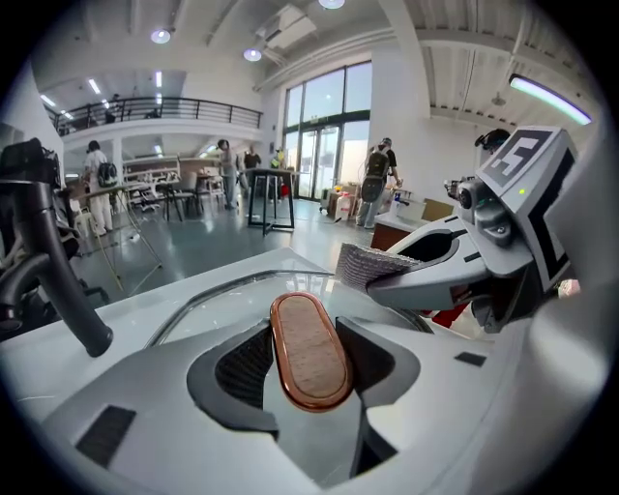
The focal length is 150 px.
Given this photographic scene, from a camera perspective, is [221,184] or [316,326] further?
[221,184]

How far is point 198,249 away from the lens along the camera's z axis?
4.037 feet

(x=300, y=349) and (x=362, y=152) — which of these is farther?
(x=362, y=152)

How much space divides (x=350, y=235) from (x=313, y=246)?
0.764 metres

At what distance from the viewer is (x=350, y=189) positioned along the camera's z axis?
325.6 centimetres

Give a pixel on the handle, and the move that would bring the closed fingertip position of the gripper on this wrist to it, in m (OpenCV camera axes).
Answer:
(310, 350), offset (-0.005, 0.009, -0.035)

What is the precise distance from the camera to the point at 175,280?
80.0cm

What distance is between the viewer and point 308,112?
380.8 cm

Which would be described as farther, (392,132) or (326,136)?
(326,136)

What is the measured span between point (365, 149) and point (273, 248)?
138.71 inches

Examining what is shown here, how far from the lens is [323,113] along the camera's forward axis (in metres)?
3.494

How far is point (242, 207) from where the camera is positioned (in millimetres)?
3084

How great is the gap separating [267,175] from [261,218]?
33.67 inches

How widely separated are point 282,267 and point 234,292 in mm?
90

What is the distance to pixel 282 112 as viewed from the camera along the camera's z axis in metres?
4.272

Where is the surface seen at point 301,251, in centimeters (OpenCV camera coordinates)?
(-4.0, 7.2, 144.2)

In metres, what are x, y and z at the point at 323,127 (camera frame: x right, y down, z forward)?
(0.549, -3.533, 3.653)

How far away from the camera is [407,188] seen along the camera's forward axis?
2534 mm
